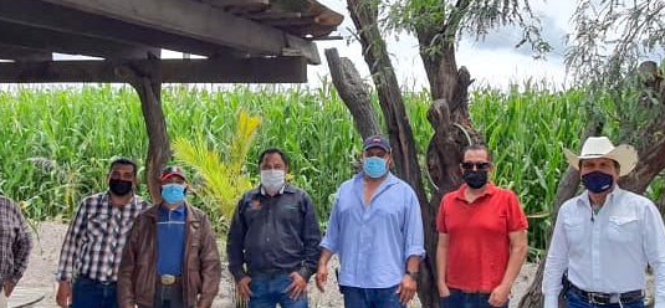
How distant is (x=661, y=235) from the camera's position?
3.37 m

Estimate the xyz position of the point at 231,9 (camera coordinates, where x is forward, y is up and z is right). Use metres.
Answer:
(4.25, 0.82, -0.57)

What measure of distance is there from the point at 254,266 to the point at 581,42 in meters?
2.36

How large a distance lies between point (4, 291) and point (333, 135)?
6812 mm

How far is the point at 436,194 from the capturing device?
4.92 metres

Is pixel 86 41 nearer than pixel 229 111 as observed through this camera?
Yes

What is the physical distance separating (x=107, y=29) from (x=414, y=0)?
185 centimetres

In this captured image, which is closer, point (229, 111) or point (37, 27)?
point (37, 27)

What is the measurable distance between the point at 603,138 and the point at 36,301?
16.4 ft

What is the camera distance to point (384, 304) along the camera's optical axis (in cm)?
422

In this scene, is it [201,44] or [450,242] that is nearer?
[450,242]

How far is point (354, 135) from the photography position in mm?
10811

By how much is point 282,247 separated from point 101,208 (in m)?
1.17

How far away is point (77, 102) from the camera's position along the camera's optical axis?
1314 cm

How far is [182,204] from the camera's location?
4476 mm

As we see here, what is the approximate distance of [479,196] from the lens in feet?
13.2

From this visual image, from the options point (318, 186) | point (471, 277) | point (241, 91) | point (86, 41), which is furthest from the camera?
point (241, 91)

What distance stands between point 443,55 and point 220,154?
6748mm

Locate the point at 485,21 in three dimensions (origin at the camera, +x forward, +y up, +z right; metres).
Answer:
(4.65, 0.82, 0.96)

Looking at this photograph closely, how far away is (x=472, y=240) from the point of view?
3965 millimetres

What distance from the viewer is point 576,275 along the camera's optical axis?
3575 mm

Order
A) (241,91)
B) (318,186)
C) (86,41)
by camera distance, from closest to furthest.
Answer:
(86,41) < (318,186) < (241,91)

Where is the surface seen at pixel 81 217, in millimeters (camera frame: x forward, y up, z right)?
(4571, -405, -1568)
